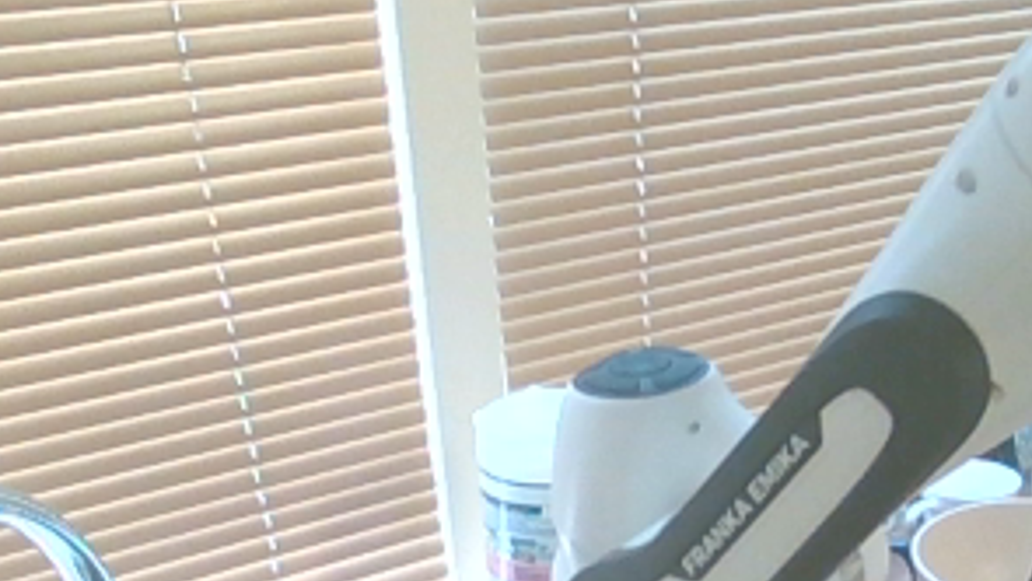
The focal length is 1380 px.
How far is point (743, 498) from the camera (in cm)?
53.5
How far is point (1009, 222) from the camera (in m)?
0.47
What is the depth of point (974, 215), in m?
0.48
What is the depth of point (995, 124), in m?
0.48
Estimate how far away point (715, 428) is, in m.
0.66
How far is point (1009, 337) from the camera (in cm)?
48.0
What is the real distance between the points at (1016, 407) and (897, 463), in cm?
4.6
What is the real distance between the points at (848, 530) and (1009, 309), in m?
0.10
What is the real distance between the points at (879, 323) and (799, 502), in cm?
7.6
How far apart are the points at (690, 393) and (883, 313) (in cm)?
18.5
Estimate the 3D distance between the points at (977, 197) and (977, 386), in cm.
6.6
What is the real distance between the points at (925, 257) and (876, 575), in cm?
21.2
